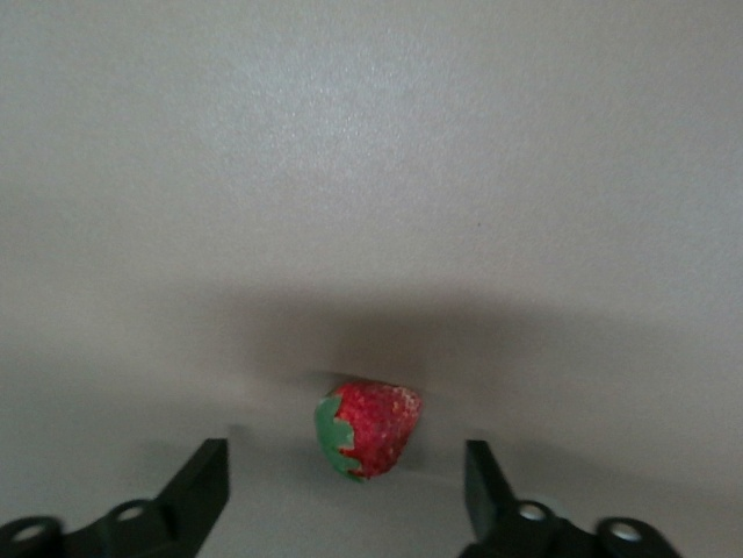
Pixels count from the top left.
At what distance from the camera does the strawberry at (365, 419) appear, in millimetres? 138
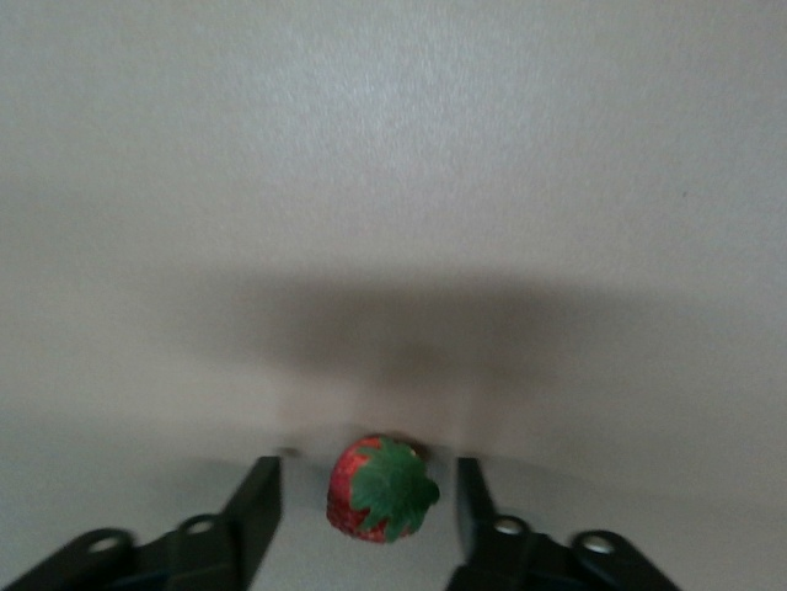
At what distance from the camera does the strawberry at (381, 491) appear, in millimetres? 140
